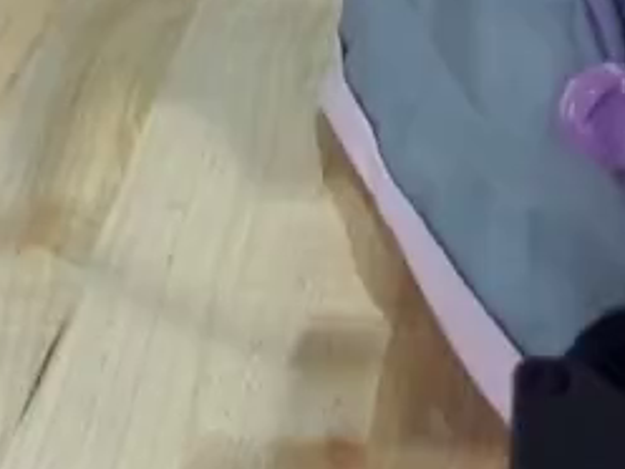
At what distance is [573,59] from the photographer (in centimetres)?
20.6

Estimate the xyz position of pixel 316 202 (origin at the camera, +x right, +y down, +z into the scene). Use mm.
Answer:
(2, -10, 294)

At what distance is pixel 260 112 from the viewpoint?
31.7cm

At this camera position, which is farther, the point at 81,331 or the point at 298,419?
the point at 81,331

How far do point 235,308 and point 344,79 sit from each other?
7.6 cm

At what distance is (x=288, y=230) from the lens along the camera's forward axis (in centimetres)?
28.8

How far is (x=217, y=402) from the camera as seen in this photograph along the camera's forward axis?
0.844ft

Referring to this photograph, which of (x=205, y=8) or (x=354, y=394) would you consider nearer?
(x=354, y=394)

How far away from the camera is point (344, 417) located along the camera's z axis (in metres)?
0.25

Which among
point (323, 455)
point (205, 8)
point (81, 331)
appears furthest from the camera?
point (205, 8)

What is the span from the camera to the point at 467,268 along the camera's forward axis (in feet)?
0.74

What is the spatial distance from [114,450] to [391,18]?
0.446 ft

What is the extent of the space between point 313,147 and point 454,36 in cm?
8.3

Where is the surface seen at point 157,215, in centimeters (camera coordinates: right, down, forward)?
(-4.6, -0.6, 29.5)

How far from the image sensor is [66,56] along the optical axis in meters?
0.34

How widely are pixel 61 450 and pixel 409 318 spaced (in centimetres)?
9.8

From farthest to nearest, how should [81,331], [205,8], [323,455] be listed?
1. [205,8]
2. [81,331]
3. [323,455]

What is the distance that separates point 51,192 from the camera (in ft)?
0.99

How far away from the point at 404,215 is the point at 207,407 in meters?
0.07

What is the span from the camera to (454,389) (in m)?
0.25

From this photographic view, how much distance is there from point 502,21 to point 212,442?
0.13 m

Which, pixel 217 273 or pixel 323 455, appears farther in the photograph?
pixel 217 273

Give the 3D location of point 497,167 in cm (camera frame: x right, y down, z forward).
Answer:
(4.5, -1.6, 22.0)
